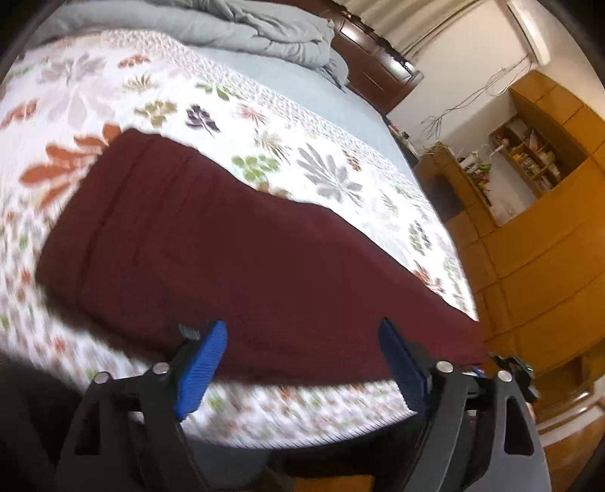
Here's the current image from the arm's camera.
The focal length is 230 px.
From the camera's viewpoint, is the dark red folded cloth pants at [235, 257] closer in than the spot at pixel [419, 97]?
Yes
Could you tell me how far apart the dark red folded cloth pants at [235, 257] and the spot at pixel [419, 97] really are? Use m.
~2.290 m
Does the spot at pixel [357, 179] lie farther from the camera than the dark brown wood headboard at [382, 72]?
No
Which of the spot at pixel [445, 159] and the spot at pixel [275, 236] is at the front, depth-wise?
The spot at pixel [275, 236]
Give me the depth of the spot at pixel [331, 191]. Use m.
~0.395 m
